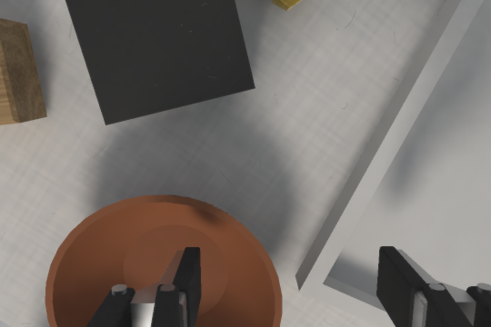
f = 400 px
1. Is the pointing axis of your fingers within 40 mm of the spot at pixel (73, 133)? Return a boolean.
false
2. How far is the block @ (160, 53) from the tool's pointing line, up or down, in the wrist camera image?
up 84 mm
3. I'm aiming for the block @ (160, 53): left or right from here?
left
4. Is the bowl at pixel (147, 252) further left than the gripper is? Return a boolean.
true
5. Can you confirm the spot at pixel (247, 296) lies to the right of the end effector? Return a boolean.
false
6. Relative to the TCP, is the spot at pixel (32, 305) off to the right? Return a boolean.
false
